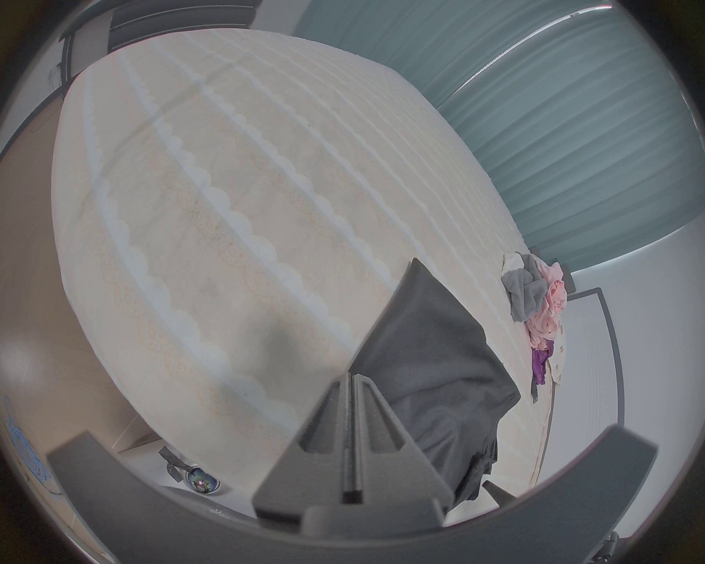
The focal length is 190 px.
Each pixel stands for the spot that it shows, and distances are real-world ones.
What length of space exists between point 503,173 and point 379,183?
1.450 metres

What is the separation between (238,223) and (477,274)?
383mm

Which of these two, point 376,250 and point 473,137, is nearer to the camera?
point 376,250

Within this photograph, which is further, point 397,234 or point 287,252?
point 397,234

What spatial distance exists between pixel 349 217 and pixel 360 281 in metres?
0.068

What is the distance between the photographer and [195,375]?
0.090 meters

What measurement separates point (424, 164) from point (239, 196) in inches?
14.33

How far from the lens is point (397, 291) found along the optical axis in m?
0.196

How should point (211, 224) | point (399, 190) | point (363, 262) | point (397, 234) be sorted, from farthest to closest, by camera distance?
point (399, 190) → point (397, 234) → point (363, 262) → point (211, 224)

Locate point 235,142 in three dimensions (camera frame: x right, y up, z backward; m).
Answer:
(-0.115, 0.138, -0.143)

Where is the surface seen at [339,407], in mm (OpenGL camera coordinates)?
(-5, -51, -69)

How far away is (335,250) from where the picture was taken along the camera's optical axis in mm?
169

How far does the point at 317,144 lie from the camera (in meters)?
0.197

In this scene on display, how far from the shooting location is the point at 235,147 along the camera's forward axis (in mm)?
142

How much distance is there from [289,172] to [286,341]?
0.155m

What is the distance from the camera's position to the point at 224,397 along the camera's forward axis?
0.311 feet

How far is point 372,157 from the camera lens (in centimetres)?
24.7

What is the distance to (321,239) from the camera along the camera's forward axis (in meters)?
0.165

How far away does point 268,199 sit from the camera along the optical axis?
5.82 inches

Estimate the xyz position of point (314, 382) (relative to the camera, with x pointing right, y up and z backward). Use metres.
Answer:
(-0.027, -0.073, -0.128)

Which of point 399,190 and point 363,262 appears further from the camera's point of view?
point 399,190

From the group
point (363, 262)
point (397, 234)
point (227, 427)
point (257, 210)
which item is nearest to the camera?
point (227, 427)
